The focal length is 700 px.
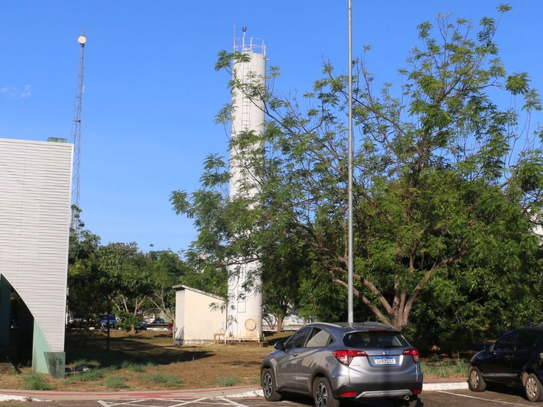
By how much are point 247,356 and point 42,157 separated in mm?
16126

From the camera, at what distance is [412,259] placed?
19.8 m

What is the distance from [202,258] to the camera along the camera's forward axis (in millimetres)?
21507

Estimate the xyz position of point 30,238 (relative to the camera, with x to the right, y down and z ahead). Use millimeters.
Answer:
(-6430, 927, 18693)

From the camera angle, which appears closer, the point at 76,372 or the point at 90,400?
the point at 90,400

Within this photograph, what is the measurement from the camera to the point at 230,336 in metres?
43.1

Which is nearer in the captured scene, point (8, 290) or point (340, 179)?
point (340, 179)

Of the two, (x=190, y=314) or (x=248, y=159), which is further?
(x=190, y=314)

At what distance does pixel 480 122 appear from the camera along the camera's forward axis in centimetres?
1935

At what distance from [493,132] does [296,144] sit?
17.9 ft

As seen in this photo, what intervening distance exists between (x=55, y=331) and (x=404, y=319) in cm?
981

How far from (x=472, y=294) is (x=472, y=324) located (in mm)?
1236

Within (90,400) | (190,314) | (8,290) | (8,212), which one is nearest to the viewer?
(90,400)

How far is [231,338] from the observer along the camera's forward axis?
42803mm

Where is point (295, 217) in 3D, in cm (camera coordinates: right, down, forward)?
(66, 39, 1974)

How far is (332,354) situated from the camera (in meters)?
11.9

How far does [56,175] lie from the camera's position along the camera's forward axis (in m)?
19.0

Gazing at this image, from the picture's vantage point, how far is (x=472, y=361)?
16.1 metres

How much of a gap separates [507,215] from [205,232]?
843 cm

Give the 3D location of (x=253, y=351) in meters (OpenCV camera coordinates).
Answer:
(-0.96, 7.73, 36.59)

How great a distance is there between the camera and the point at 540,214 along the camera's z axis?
18.8m

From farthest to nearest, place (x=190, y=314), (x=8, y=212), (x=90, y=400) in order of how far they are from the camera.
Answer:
(x=190, y=314)
(x=8, y=212)
(x=90, y=400)

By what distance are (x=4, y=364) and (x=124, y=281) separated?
12858 mm
